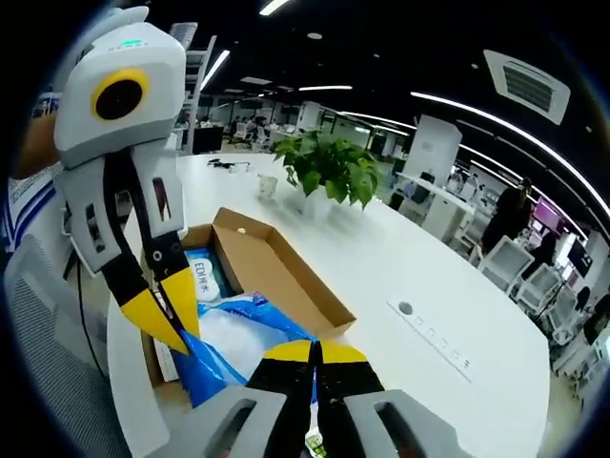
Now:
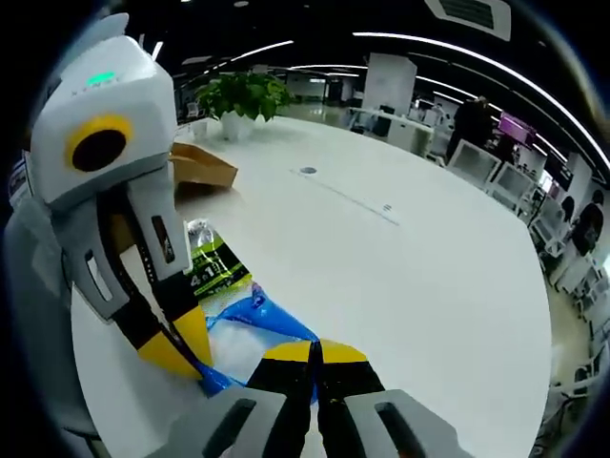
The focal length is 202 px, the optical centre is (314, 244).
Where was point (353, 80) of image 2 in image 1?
[397, 137]
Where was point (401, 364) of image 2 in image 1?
out of view
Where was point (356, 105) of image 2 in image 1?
[400, 168]
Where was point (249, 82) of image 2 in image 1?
[346, 156]
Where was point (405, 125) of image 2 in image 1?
[447, 202]
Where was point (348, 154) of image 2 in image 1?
[428, 273]
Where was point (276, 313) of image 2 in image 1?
moved
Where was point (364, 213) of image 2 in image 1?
[451, 374]
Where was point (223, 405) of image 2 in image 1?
on the gripper
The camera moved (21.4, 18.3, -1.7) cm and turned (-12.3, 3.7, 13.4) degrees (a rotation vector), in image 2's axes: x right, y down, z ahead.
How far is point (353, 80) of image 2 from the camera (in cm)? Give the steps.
Same point in image 1: (397, 137)
Lens distortion: too large to triangulate
Depth by eye ≈ 413.4 cm
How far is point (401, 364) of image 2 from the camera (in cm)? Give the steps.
Same point in image 1: out of view, so can't triangulate
Depth by eye ≈ 16.4 cm
